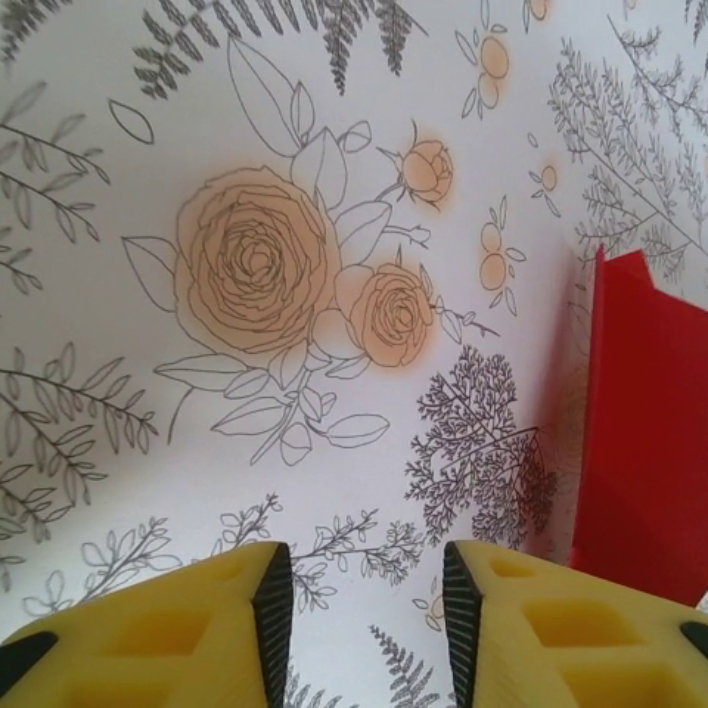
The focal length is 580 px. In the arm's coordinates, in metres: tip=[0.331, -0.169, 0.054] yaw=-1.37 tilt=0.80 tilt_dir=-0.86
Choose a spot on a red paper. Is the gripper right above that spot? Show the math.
Red paper: pixel (704, 412)
Where the gripper would land: (240, 501)
Gap right in the image ~ 0.149 m
Gap up in the image ~ 0.004 m
Image right, in the arm's axes = (cos(yaw), sin(yaw)) = (cos(-1.37), sin(-1.37)) = (0.199, -0.980)
Image up, in the arm's axes = (-sin(yaw), cos(yaw)) = (0.980, 0.199)
Move = gap right * image right + gap up * image up = 0.149 * (0.199, -0.980) + 0.004 * (0.980, 0.199) = (0.034, -0.145) m
Target = tip + move = (0.331, -0.169) + (0.034, -0.145) = (0.365, -0.314) m
Distance to move = sqrt(0.034**2 + (-0.145)**2) = 0.149 m
Lined up (within 0.02 m)? 0.149 >= 0.02, so no
